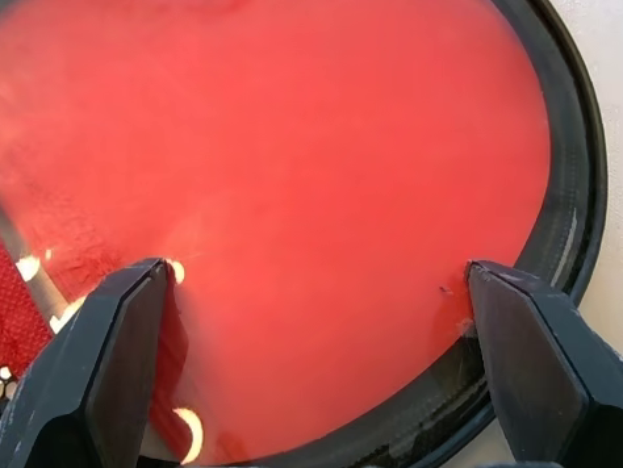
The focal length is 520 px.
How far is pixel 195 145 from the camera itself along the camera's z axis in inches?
5.24

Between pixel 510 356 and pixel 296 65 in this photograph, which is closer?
pixel 510 356

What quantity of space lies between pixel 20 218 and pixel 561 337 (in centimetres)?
12.1

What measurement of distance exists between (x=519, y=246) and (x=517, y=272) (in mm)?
28

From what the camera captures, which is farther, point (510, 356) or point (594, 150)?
point (594, 150)

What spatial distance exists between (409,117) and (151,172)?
6.9 centimetres

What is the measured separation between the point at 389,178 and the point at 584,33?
0.083 m

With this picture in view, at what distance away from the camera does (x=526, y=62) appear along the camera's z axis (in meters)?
0.149

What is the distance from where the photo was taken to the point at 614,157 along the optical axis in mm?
151

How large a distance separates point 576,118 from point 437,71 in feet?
0.131

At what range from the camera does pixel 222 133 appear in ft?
0.442

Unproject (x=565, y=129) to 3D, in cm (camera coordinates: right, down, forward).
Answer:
(6.8, -2.8, 14.4)

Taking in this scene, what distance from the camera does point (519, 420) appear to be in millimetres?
96

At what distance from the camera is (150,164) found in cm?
13.1

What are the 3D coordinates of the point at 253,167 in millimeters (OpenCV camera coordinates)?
(-15, -17, 133)

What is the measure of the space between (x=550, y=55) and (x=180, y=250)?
0.376 feet

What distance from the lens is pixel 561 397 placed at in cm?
8.1

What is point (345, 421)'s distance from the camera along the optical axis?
0.118 metres

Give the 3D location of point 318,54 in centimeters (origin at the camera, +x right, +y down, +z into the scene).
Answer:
(0.2, -4.9, 14.2)

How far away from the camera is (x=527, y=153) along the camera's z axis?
0.142 meters
